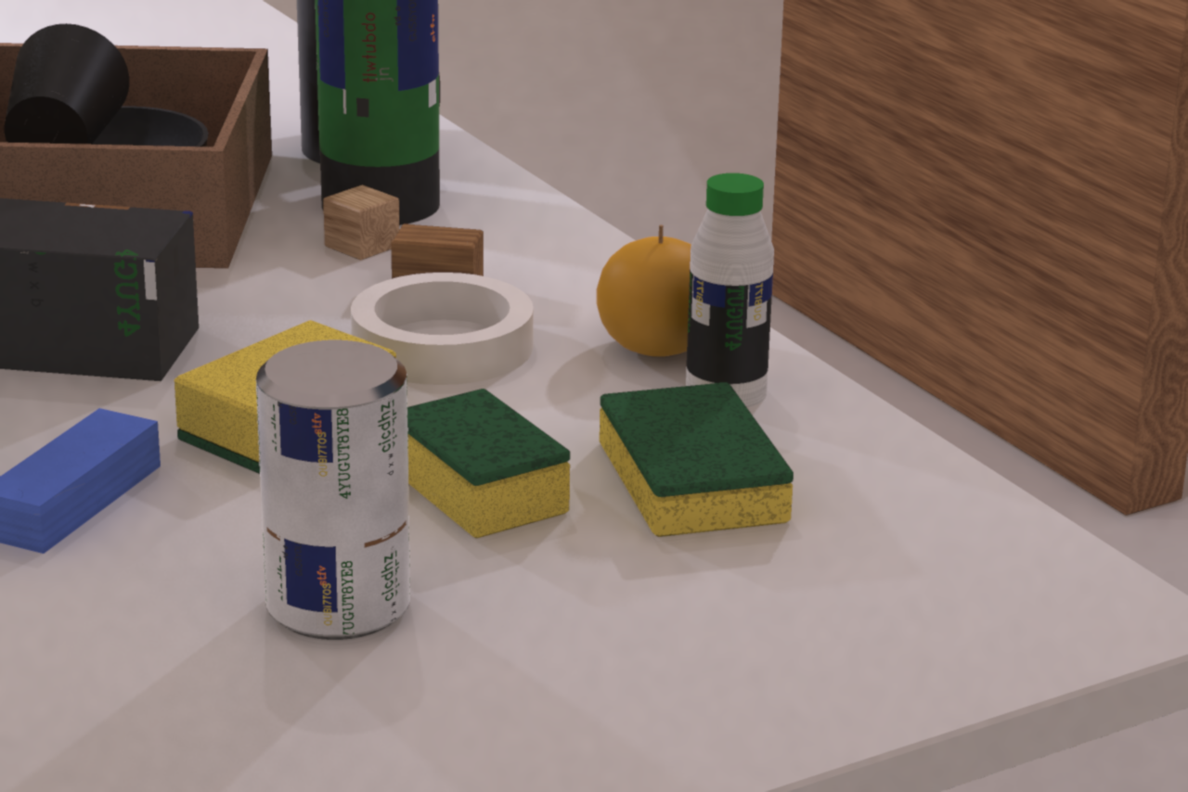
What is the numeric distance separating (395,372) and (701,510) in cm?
19.5

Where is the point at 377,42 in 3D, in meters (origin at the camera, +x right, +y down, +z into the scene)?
(-0.132, -0.216, 1.550)

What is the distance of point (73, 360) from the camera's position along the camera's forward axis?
1.390 m

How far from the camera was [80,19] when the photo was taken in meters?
1.989

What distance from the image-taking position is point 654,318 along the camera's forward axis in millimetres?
1393

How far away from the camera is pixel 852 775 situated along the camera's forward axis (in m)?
1.062

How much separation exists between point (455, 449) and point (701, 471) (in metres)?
0.120

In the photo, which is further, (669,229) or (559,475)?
(669,229)

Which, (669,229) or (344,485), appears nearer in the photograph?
(344,485)

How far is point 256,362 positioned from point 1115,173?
4.541 feet

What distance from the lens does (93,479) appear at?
124.0cm

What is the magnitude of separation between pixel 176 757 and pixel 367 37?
616 mm

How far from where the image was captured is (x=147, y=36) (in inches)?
76.81

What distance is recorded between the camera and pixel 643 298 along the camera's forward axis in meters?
1.391

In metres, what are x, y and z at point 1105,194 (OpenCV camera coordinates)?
(0.509, -0.201, 2.529)

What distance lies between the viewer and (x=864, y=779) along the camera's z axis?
106.6 cm

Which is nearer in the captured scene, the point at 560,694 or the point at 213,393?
the point at 560,694
